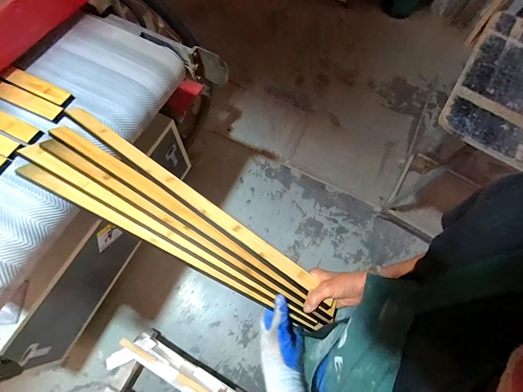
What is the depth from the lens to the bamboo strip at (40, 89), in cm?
65.7
